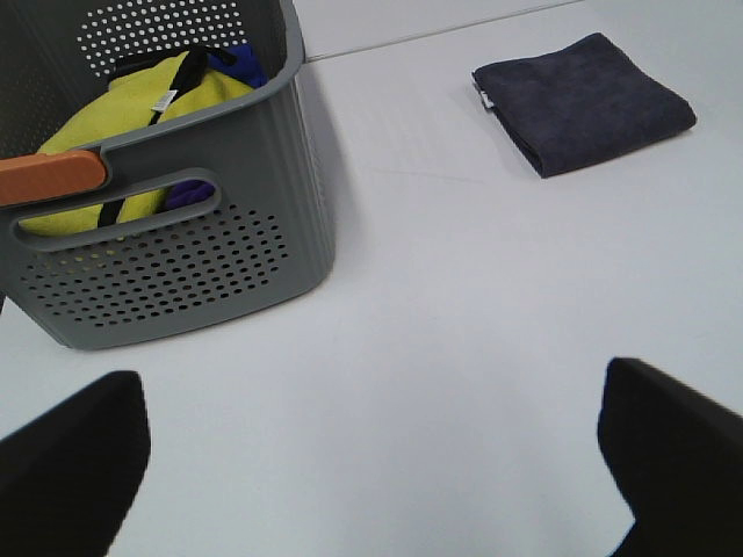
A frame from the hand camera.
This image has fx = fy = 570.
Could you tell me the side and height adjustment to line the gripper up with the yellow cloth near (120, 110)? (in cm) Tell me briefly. Go 19.7 centimeters to the left and 1.4 centimeters up.
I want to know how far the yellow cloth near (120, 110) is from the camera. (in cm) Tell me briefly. It's about 47.0 centimeters away.
